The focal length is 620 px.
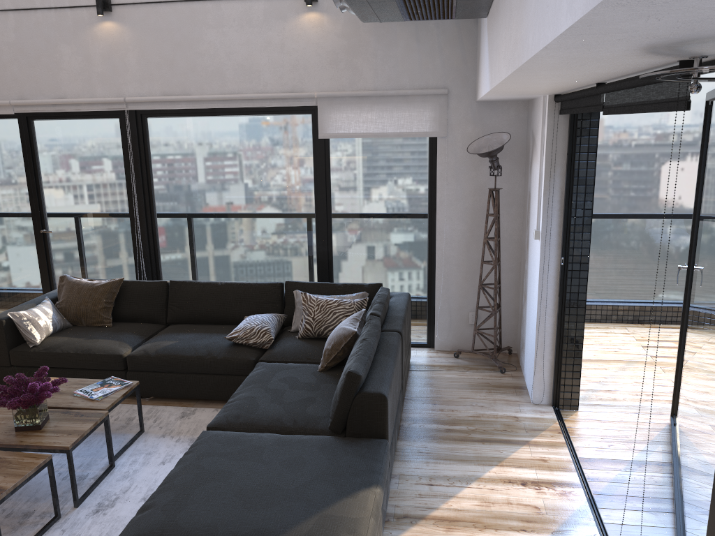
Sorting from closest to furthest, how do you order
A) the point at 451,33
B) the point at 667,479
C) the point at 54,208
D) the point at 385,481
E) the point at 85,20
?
the point at 385,481 < the point at 667,479 < the point at 451,33 < the point at 85,20 < the point at 54,208

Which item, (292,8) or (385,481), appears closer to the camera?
(385,481)

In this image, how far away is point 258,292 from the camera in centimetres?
490

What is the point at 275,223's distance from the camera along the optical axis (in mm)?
5339

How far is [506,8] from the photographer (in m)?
2.29

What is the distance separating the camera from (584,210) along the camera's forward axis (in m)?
3.92

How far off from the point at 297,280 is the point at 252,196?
2.69 ft

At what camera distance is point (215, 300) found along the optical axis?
493cm

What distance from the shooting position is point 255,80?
499cm

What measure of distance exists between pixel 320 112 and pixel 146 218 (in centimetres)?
182

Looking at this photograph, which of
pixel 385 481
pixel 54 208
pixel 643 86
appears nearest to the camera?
pixel 643 86

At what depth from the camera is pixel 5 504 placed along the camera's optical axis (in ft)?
10.6

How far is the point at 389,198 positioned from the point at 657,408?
254 centimetres

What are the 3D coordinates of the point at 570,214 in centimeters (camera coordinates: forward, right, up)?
(393, 135, 40)

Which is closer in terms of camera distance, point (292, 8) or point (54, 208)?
point (292, 8)

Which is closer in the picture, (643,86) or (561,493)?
(643,86)

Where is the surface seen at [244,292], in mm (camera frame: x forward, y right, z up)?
(4917, -901, -116)

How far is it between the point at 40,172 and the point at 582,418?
4933 millimetres

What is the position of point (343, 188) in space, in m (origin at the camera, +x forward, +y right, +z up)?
(5.18, -0.11, 0.75)

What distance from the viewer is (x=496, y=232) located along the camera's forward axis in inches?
185

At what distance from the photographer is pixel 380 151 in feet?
16.6

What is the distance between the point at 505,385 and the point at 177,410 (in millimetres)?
2365

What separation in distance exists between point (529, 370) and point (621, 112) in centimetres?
240
